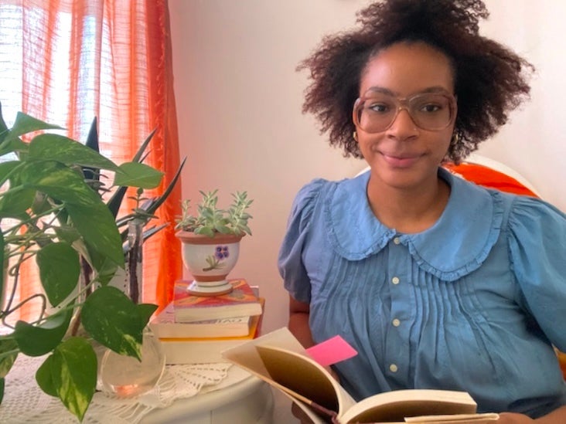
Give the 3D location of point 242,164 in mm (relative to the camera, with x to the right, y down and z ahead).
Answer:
(-112, -130, 1227)

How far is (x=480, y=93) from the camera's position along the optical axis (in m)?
0.84

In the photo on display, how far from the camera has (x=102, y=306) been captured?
36 centimetres

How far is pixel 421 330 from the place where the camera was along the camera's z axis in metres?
0.71

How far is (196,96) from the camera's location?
1.20 meters

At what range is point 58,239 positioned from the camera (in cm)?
44

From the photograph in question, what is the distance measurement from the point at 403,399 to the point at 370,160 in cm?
46

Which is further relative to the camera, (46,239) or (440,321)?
(440,321)

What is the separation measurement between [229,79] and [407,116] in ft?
2.05

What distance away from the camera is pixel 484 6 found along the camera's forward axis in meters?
0.83

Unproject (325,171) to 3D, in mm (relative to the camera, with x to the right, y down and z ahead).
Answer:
(122, -117, 1271)

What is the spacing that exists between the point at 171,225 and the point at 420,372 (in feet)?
1.98

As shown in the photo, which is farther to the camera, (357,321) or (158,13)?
(158,13)

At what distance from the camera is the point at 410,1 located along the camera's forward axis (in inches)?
30.7

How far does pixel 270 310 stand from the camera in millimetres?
1270

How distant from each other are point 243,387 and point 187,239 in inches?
10.2

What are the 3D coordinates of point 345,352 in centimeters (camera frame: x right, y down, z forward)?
(8, 18, 58)

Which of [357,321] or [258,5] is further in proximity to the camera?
[258,5]

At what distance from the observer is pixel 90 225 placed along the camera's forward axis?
0.34m

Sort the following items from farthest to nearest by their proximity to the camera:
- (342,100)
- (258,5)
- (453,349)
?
1. (258,5)
2. (342,100)
3. (453,349)

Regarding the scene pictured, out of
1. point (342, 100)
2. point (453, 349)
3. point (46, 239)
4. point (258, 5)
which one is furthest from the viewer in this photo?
point (258, 5)

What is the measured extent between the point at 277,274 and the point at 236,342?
1.94ft

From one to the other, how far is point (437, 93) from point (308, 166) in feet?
1.82
